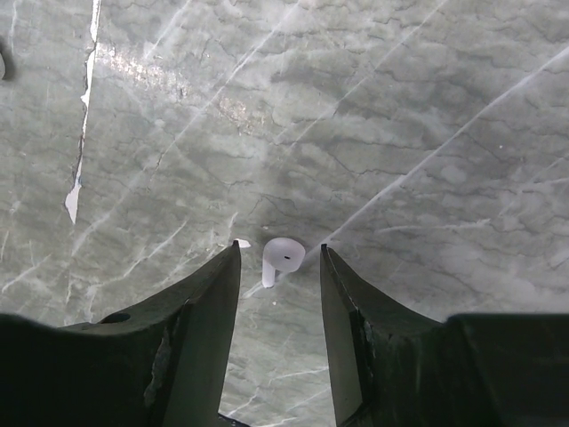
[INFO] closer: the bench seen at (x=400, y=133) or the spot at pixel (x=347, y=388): The spot at pixel (x=347, y=388).
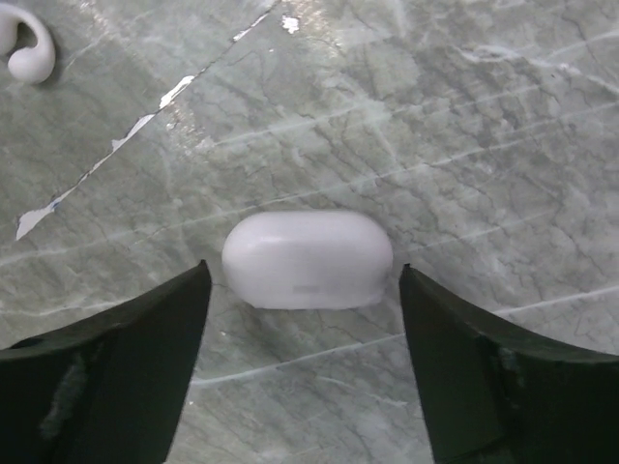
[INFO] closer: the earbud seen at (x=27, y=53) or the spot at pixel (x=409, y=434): The earbud seen at (x=27, y=53).
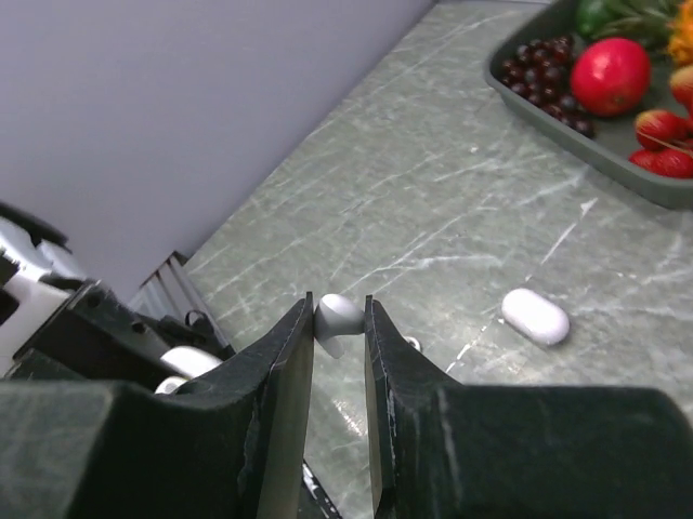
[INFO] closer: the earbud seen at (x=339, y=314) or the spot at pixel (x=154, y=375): The earbud seen at (x=339, y=314).
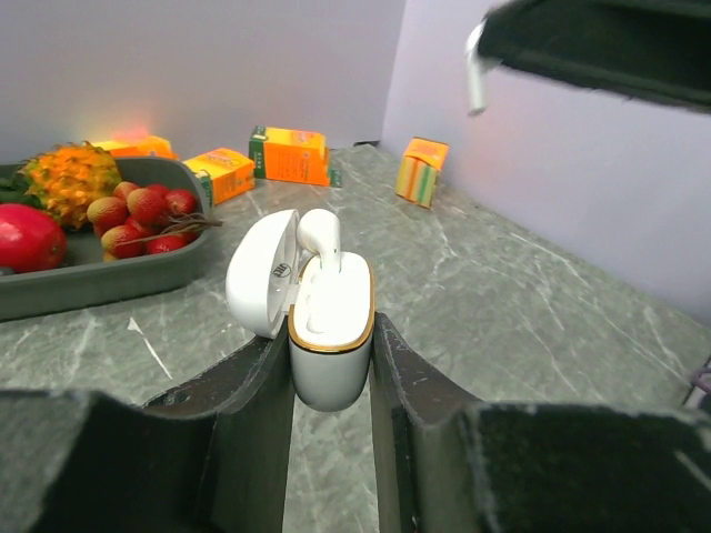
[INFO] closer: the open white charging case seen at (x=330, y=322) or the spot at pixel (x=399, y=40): The open white charging case seen at (x=330, y=322).
